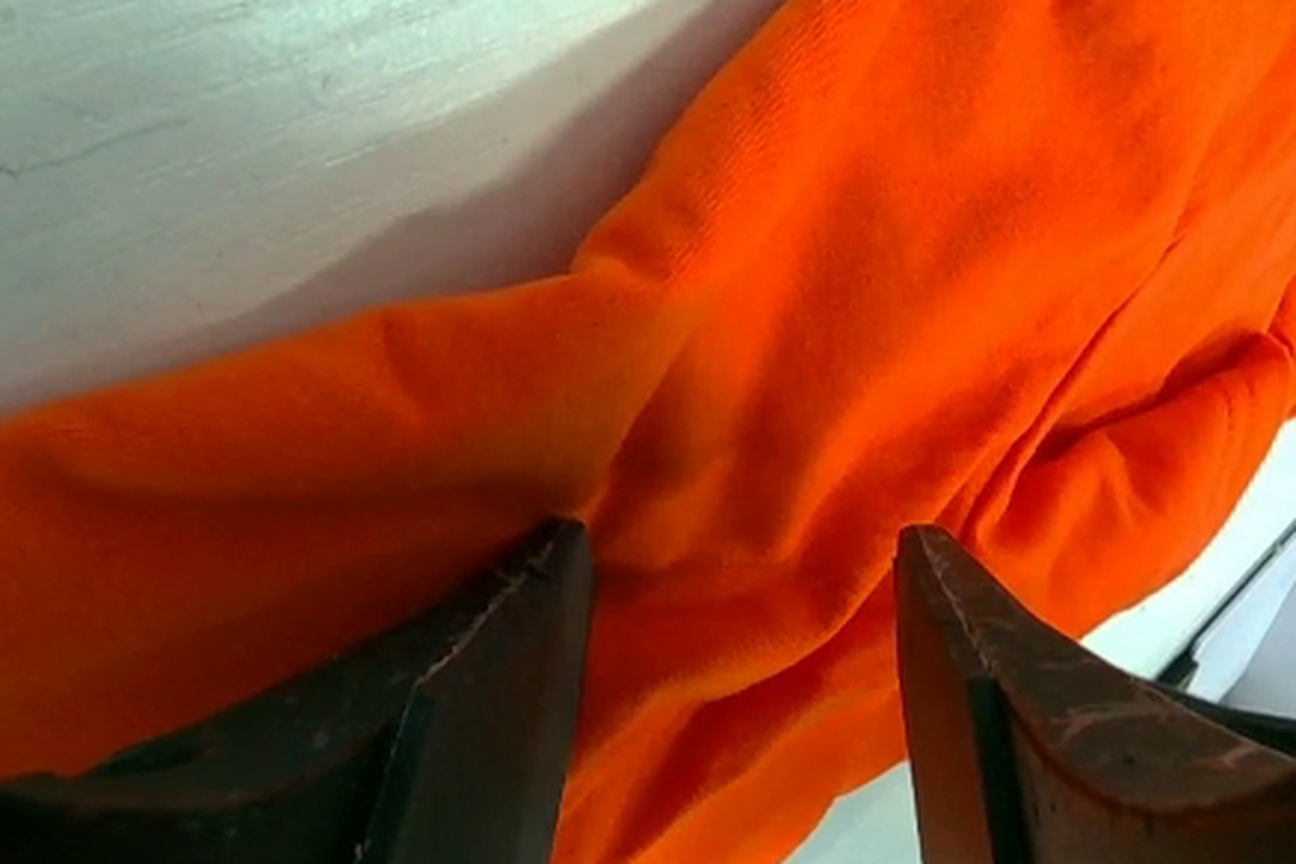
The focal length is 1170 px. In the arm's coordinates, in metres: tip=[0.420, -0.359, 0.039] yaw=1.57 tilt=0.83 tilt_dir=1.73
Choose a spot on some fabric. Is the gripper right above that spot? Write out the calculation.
Fabric: pixel (986, 258)
Going straight down, the gripper lands at: (706, 525)
Offset right in the image ≈ 0.045 m
Offset up in the image ≈ 0.023 m
Image right, in the arm's axes = (cos(yaw), sin(yaw)) = (cos(1.57), sin(1.57)) = (0.001, 1.000)
Image up, in the arm's axes = (-sin(yaw), cos(yaw)) = (-1.000, 0.001)
Move = offset right · image right + offset up · image up = 0.045 · (0.001, 1.000) + 0.023 · (-1.000, 0.001) = (-0.023, 0.045) m
Target = tip + move = (0.420, -0.359) + (-0.023, 0.045) = (0.397, -0.314) m
Length of the move = √((-0.023)² + 0.045²) = 0.051 m
Lined up (within 0.02 m)? 0.051 ≥ 0.02, so no
